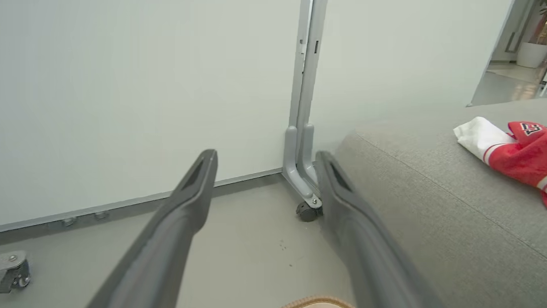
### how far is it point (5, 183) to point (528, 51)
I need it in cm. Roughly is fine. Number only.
601

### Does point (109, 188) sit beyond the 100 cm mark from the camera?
no

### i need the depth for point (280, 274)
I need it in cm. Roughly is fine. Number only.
62

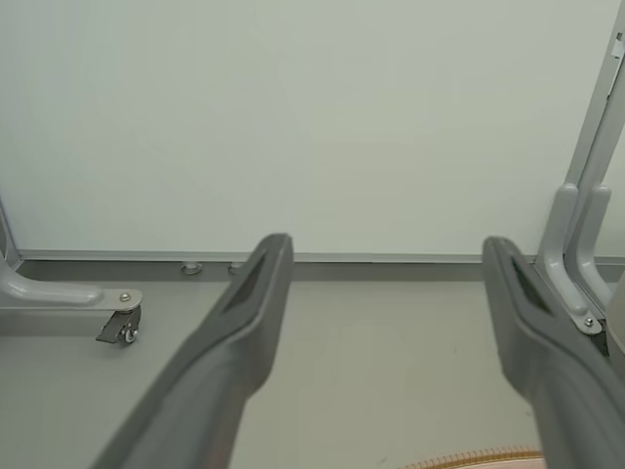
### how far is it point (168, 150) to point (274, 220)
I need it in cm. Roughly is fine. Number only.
20

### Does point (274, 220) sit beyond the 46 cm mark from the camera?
yes

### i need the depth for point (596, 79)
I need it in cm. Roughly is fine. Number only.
72

